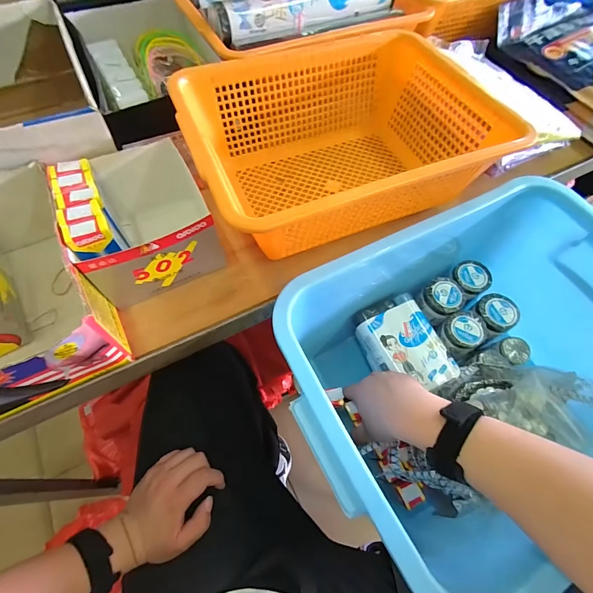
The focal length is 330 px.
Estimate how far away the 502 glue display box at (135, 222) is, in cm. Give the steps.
Endpoints: (83, 159), (140, 302)
Physical size ≈ 18.3 cm
Size in the image = √((140 − 83)² + (302 − 159)²) = 154 px
Distance from the camera = focal length × physical size ÷ size in the image = 330 × 18.3 ÷ 154 = 39.2 cm
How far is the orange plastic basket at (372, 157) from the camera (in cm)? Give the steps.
Endpoints: (224, 219), (520, 117)
Physical size ≈ 41.6 cm
Size in the image = √((520 − 224)² + (219 − 117)²) = 313 px
Distance from the camera = focal length × physical size ÷ size in the image = 330 × 41.6 ÷ 313 = 43.9 cm
